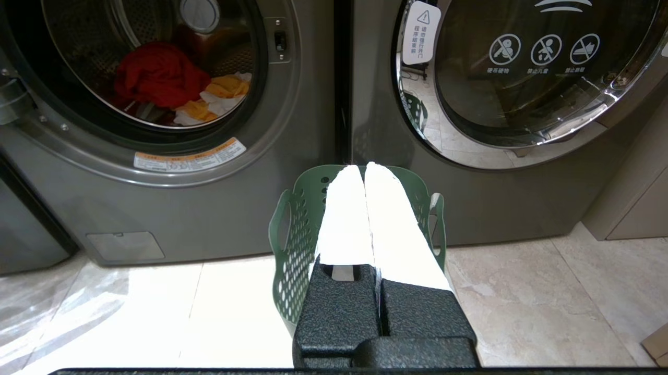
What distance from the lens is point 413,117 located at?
664mm

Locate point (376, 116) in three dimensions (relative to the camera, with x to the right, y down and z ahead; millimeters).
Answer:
(80, -145, 683)

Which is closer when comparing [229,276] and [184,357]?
[184,357]

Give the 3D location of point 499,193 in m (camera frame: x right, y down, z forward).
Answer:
(0.396, 0.012, 0.822)

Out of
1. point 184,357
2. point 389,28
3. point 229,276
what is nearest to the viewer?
point 389,28

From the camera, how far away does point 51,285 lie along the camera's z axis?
0.873 metres

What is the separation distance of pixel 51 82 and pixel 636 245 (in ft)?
4.857

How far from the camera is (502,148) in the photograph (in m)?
0.707

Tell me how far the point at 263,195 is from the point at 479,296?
592 mm

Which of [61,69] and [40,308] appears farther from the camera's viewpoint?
[40,308]

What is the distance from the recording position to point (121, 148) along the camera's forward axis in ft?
2.307

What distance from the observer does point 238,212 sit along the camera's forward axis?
81.7 cm

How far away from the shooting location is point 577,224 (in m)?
1.016

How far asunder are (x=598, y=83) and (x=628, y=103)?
0.084 m

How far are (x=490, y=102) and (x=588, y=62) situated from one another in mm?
182

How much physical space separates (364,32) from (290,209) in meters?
0.349

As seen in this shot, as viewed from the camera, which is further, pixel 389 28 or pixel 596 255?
pixel 596 255

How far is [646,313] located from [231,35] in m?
1.352

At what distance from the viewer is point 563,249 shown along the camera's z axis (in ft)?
3.119

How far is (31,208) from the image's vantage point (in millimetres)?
790

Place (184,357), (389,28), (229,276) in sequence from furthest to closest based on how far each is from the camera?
(229,276)
(184,357)
(389,28)

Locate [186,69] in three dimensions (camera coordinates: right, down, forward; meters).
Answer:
(-0.448, -0.358, 1.010)

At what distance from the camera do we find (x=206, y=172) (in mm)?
740
